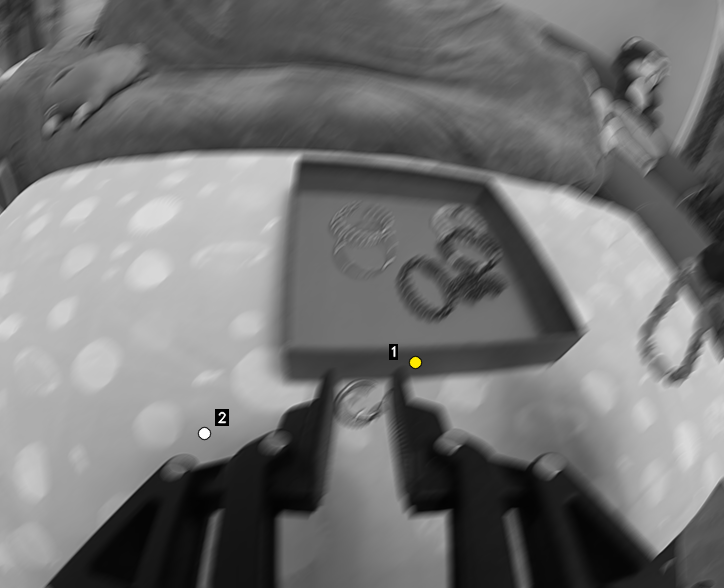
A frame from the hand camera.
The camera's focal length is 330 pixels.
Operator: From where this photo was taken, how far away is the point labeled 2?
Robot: 188 mm
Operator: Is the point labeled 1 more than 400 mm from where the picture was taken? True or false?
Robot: false
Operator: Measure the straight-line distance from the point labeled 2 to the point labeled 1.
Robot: 153 mm
